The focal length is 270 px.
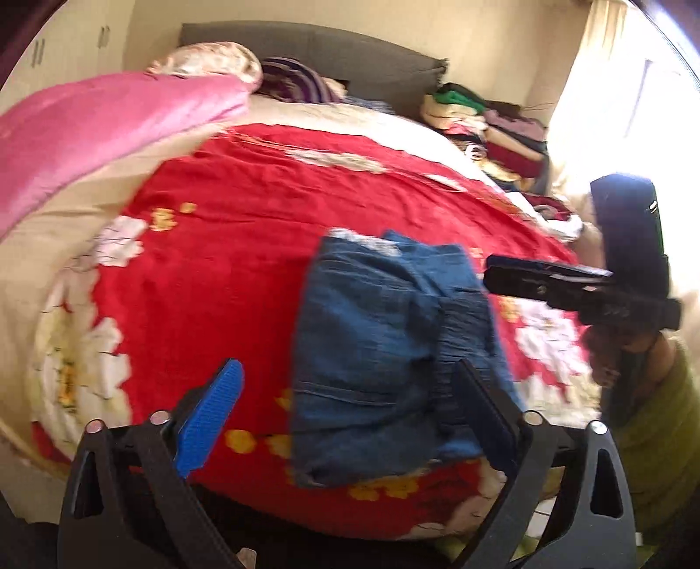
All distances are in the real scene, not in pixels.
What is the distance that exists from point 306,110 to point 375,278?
1.169m

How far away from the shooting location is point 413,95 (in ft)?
5.425

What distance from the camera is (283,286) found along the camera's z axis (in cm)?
22.9

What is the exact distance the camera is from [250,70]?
953 mm

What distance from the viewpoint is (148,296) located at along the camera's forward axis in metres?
0.176

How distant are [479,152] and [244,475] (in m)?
1.901

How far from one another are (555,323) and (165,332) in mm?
458

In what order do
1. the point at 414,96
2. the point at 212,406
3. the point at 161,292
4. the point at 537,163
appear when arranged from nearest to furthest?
1. the point at 212,406
2. the point at 161,292
3. the point at 537,163
4. the point at 414,96

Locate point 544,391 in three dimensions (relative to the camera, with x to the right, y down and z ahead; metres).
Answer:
(0.214, 0.111, 0.218)

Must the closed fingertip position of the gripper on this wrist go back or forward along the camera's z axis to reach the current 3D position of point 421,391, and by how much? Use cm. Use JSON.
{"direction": "forward", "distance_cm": 2.3}

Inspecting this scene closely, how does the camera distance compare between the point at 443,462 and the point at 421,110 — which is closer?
the point at 443,462

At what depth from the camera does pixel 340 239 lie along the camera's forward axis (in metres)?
0.226

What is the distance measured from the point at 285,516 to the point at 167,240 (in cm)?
26.5

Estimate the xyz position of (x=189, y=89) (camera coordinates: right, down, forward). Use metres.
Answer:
(-0.432, -0.543, 0.482)

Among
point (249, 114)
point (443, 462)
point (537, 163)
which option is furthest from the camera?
point (537, 163)

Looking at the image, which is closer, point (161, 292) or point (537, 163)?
point (161, 292)

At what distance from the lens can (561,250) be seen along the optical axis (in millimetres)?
478

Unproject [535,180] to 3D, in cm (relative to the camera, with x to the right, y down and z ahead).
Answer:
(138.0, -79.8, 149.8)

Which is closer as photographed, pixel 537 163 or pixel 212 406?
pixel 212 406

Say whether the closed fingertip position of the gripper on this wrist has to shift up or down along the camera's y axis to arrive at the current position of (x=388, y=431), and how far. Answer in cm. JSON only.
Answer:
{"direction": "down", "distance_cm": 4.8}

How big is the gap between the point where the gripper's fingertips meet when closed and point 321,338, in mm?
39

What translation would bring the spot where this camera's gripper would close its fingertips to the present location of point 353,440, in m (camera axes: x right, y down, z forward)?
(0.004, 0.049, 0.001)

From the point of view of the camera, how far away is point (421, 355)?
0.541ft

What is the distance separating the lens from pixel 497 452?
0.065m

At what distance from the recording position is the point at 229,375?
3.78 inches

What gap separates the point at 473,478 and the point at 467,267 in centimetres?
21.1

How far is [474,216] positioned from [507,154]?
1.523 m
